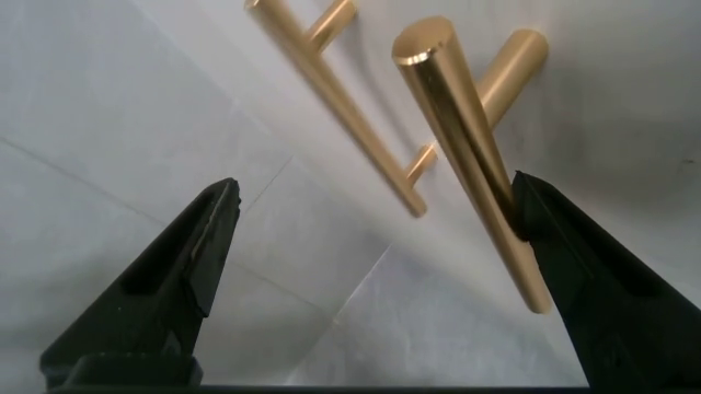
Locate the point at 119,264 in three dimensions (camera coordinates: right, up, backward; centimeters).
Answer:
(-33.5, -10.1, -52.3)

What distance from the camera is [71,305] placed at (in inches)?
20.12

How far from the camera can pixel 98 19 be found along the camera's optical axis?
1.240 feet

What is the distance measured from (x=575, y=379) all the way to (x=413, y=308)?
0.31 metres

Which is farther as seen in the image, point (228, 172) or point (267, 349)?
point (267, 349)

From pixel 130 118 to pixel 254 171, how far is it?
19.2cm

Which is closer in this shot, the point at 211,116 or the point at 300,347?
the point at 211,116

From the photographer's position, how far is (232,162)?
553 millimetres

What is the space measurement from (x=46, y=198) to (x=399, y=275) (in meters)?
0.67

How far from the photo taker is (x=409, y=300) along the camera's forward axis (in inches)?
31.88

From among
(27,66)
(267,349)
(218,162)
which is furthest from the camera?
(267,349)

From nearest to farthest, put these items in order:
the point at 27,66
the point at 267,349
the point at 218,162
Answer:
the point at 27,66 → the point at 218,162 → the point at 267,349

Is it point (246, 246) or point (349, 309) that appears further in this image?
point (349, 309)

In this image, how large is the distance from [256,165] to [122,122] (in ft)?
0.65

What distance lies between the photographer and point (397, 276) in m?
0.85

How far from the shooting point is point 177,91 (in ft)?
1.49

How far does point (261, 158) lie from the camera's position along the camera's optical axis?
1.900ft

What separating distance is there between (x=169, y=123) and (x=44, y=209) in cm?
18.2

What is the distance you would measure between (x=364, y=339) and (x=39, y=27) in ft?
2.51

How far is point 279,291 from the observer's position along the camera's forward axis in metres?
0.73

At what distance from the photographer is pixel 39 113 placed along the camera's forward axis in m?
0.39

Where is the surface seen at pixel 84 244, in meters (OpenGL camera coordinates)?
(-0.358, -0.067, -0.484)

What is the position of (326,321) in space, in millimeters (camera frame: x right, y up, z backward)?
(-52, -301, -857)
